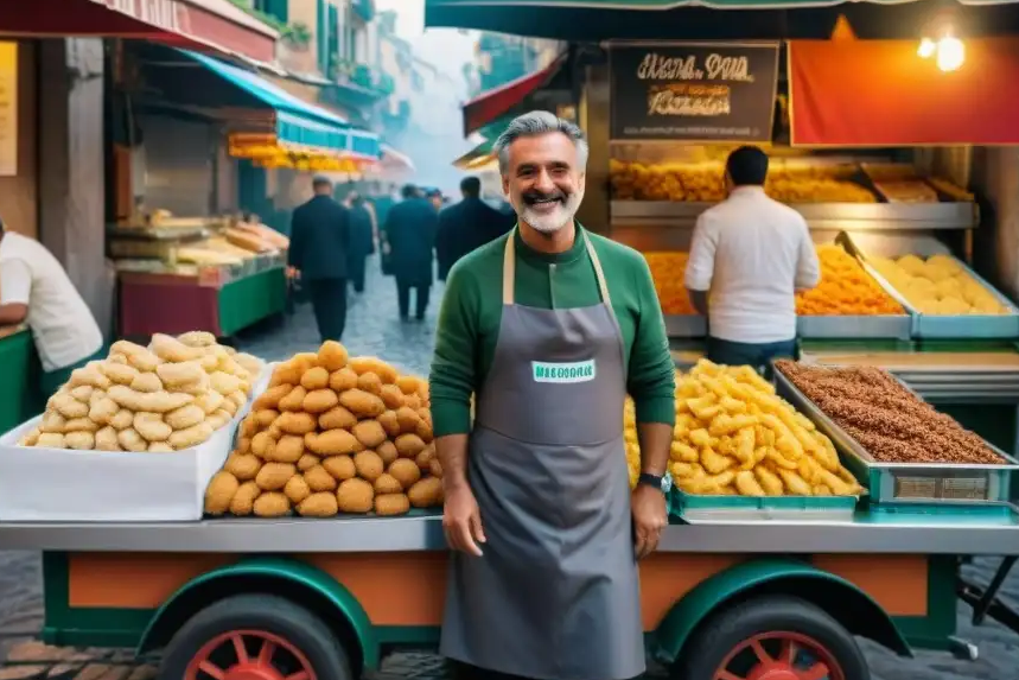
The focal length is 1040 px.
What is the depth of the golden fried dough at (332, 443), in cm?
356.3
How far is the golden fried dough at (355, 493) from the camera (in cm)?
343.9
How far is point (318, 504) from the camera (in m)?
3.428
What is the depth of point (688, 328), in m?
6.977
